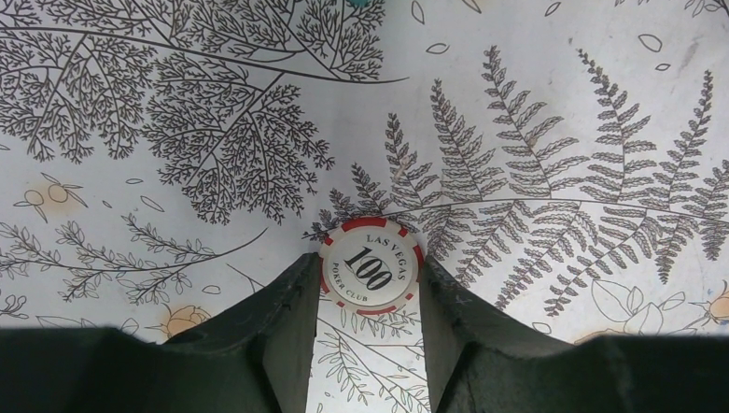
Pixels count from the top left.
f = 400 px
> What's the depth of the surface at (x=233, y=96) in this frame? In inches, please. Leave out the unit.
5.2
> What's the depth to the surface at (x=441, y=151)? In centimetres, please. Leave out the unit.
13.7
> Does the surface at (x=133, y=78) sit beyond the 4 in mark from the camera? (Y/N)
Y
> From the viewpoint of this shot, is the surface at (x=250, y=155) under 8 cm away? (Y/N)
N
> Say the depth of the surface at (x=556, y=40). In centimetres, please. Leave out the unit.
12.5
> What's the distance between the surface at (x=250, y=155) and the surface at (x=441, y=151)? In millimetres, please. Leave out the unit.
66
